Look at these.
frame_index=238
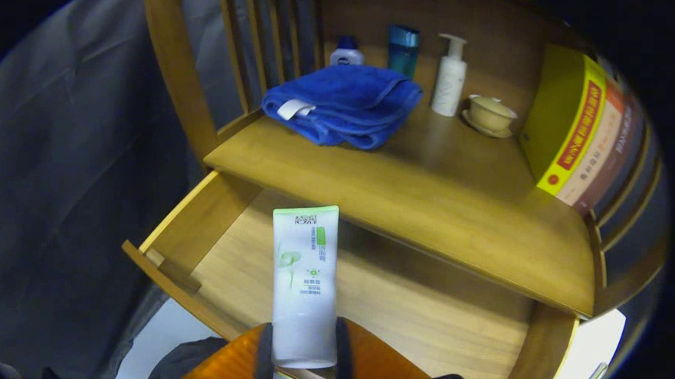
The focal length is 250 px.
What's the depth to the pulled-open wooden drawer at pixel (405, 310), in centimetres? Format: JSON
{"result_cm": 26.2}
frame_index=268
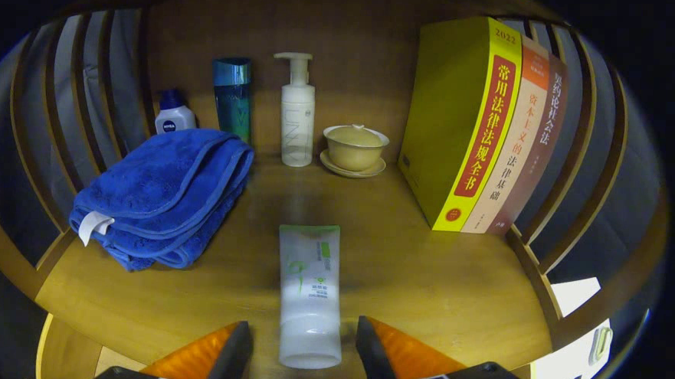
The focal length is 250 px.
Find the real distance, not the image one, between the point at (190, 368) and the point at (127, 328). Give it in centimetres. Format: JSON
{"result_cm": 12.9}
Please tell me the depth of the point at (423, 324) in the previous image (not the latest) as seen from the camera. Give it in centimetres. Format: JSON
{"result_cm": 24.7}
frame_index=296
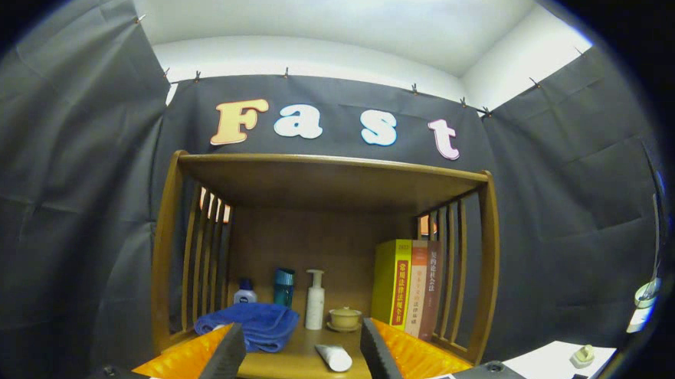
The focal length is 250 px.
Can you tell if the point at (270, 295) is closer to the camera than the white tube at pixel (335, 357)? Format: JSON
{"result": false}
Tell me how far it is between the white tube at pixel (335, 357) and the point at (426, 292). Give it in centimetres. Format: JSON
{"result_cm": 29.3}
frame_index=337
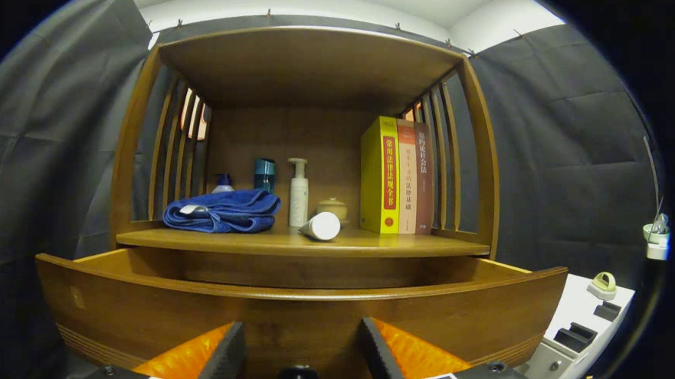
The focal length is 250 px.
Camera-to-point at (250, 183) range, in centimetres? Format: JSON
{"result_cm": 64.4}
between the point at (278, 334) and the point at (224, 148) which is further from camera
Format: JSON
{"result": "point at (224, 148)"}
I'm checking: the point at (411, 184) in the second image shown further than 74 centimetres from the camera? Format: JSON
{"result": false}
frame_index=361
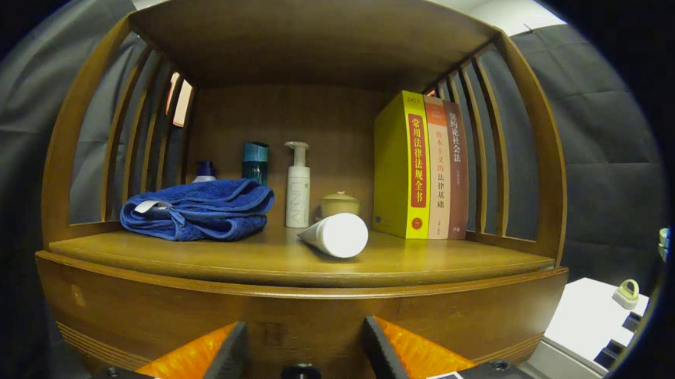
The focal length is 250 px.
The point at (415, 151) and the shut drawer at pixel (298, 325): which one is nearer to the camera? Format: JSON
{"result": "shut drawer at pixel (298, 325)"}
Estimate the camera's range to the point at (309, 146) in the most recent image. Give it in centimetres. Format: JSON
{"result_cm": 62.1}
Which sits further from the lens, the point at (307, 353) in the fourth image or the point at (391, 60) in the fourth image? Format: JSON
{"result": "point at (391, 60) in the fourth image"}
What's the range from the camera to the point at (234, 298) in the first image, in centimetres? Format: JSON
{"result_cm": 25.7}
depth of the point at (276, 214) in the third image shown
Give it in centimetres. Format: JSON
{"result_cm": 71.7}
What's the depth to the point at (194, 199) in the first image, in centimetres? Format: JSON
{"result_cm": 27.1}
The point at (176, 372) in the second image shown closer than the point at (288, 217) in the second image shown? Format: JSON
{"result": true}
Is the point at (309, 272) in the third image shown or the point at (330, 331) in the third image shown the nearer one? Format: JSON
{"result": "point at (330, 331) in the third image shown"}
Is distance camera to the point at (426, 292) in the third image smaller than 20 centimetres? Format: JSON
{"result": false}
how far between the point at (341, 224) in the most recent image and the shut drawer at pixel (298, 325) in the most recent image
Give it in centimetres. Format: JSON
{"result_cm": 9.3}
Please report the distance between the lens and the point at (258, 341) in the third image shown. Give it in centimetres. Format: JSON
{"result_cm": 38.5}
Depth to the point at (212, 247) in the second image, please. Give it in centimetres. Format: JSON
{"result_cm": 21.9}
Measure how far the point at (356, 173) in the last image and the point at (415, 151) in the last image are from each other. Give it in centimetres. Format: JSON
{"result_cm": 22.9}
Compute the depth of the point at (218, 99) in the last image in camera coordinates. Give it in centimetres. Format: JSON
{"result_cm": 58.4}
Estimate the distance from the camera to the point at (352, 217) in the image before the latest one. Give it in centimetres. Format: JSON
{"result_cm": 67.1}
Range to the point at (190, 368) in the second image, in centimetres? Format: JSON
{"result_cm": 6.7}
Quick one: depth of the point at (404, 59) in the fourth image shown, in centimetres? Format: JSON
{"result_cm": 39.2}
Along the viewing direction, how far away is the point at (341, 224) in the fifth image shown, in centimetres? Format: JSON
{"result_cm": 19.5}
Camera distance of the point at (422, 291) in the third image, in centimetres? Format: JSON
{"result_cm": 53.3}
